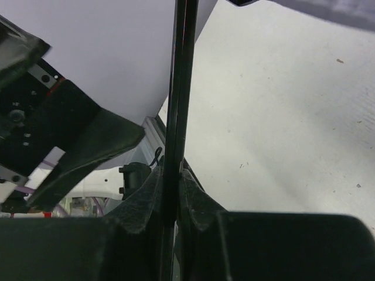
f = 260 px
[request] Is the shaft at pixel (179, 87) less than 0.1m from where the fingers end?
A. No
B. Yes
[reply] B
